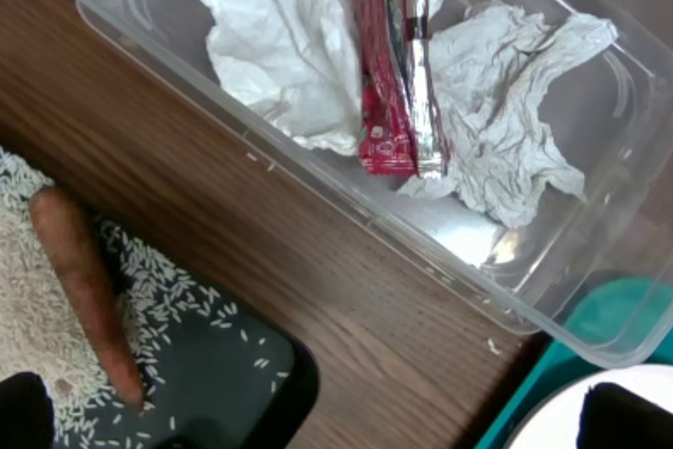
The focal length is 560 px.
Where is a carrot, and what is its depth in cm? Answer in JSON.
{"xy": [60, 221], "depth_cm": 27.2}
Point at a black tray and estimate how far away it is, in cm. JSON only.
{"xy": [238, 420], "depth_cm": 30.8}
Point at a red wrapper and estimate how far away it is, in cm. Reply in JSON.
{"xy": [386, 154], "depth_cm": 26.8}
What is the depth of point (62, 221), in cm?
27.2
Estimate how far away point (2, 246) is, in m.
0.290
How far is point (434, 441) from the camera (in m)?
0.322
